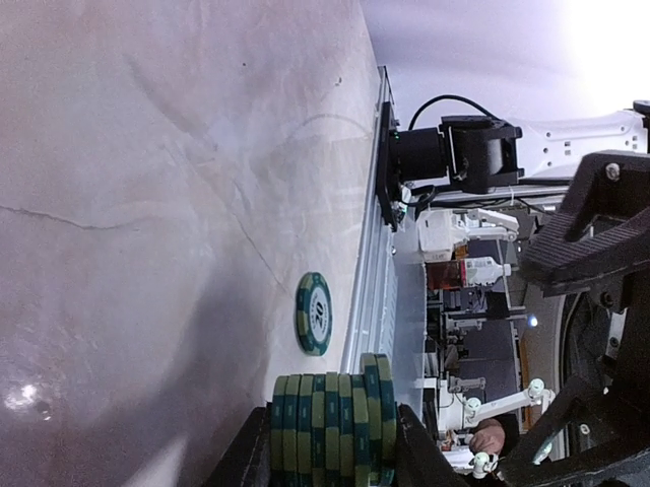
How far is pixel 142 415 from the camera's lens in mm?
67

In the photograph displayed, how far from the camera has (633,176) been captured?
0.095m

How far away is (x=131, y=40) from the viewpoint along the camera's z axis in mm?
69

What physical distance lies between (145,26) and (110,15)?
0.041 ft

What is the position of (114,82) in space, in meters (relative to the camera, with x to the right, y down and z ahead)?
(-0.048, -0.036, 0.065)

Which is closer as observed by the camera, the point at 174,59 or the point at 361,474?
the point at 361,474

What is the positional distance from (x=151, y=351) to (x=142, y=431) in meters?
0.019

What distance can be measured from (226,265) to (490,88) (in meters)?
0.593

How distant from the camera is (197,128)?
9.5cm

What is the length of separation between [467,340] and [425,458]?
3656 millimetres

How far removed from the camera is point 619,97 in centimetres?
46.5

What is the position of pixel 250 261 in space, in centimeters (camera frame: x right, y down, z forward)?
(-2.5, 0.6, 11.9)

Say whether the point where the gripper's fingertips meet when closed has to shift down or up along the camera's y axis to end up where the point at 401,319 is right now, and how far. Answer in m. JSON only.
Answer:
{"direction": "down", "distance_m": 0.041}

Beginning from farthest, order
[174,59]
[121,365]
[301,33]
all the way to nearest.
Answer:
1. [301,33]
2. [174,59]
3. [121,365]

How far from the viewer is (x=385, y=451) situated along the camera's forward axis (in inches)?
2.84

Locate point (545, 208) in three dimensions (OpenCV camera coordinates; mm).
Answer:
(472, -76, 671)

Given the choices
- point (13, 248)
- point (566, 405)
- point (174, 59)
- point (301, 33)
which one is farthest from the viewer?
point (301, 33)

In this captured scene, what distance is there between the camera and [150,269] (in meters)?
0.076

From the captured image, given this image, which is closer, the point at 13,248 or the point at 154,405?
the point at 13,248

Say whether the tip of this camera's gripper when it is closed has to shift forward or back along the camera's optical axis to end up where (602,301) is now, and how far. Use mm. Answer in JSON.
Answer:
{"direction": "forward", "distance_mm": 30}

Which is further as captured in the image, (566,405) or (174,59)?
(566,405)

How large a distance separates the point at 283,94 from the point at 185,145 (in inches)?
3.11

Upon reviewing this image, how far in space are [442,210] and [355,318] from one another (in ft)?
2.097

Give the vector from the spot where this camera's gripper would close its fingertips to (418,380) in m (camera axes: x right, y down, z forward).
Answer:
(0.171, 0.203, 0.525)

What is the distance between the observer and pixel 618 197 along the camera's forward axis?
0.333 ft

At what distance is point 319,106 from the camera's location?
203mm

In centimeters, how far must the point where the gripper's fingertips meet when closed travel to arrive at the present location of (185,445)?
4.1
